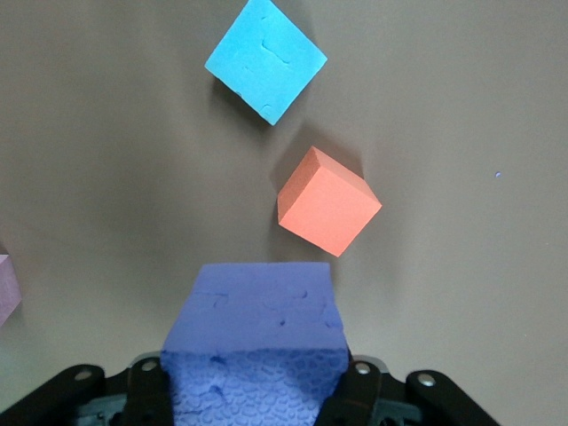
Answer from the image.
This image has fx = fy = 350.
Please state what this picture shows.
The picture shows several coloured blocks on a plain grey surface, with a textured blue block positioned between the dark jaws of a gripper.
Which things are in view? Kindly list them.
A light blue block, an orange block, a light purple block, a textured blue block, black gripper fingers and a grey surface are in view.
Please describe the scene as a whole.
Several coloured blocks are spread across a plain grey surface and cast soft shadows. A textured blue block is at the bottom between two black gripper fingers, while an orange block and a light blue block lie further up. Part of a light purple block is visible at the left edge.
Please estimate how far point (381,236) lies from the purple block near (253,341).
Approximately 273 mm.
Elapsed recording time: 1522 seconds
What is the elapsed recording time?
The elapsed recording time is 1522 seconds.
For point (381,236) and the purple block near (253,341), whose distance to the camera is larger?
Point (381,236).
